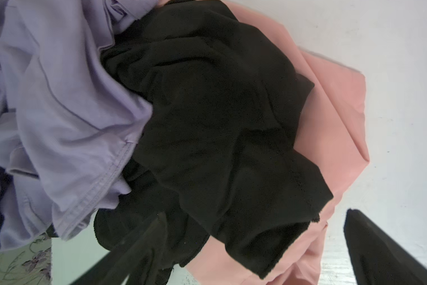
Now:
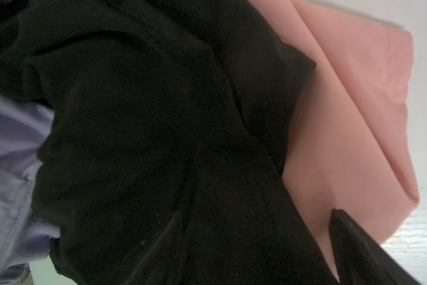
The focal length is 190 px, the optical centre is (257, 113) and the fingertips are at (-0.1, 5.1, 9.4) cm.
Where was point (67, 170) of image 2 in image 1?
[173, 130]
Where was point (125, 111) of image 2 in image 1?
[208, 101]
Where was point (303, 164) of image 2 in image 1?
[307, 139]
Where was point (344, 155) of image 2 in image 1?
[329, 134]
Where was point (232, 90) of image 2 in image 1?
[267, 96]
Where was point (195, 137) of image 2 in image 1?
[244, 121]
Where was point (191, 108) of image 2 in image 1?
[245, 104]
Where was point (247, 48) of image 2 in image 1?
[280, 73]
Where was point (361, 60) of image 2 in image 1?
[338, 86]
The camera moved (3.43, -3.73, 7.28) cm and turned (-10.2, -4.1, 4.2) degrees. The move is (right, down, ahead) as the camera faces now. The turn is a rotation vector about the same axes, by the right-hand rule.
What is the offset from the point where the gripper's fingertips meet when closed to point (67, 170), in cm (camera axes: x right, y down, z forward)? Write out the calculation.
Match in image 1: (173, 130)
Lens distortion: small
Without the rotation = (173, 130) rotated by (10.2, 4.1, -4.2) degrees = (189, 102)
Disparity in x = 189 - 67 = 122 px
Pixels from centre = 189 - 257 = -68 px
Depth = (focal length * move right - pixels from centre * move ahead) / disparity = (190 * 3.43 - (-68) * 7.28) / 122 = (651.7 - (-495.04)) / 122 = 1146.74 / 122 = 9.4 cm
Right of the camera ≈ -9.4 cm
Down from the camera ≈ 2.6 cm
Offset = (right, down, depth) - fingertips = (-9.4, 2.6, 9.4) - (-0.1, 5.1, 9.4) = (-9.3, -2.5, 0.0) cm
Between the fingers? no
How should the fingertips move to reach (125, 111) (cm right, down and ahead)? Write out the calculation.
Match in image 1: (208, 101)
Lens distortion: small
Without the rotation = (208, 101) rotated by (10.2, 4.1, -4.2) degrees = (219, 70)
Disparity in x = 219 - 125 = 94 px
Pixels from centre = 219 - 257 = -38 px
Depth = (focal length * move right - pixels from centre * move ahead) / disparity = (190 * 3.43 - (-38) * 7.28) / 94 = (651.7 - (-276.64)) / 94 = 928.34 / 94 = 9.9 cm
Right of the camera = (x - centre x) * depth / focal length = (125 - 257) * 9.9 / 190 = -6.9 cm
Down from the camera = (y - centre y) * depth / focal length = (111 - 113) * 9.9 / 190 = -0.1 cm
Offset = (right, down, depth) - fingertips = (-6.9, -0.1, 9.9) - (-0.1, 5.1, 9.4) = (-6.8, -5.2, 0.5) cm
Between the fingers? no
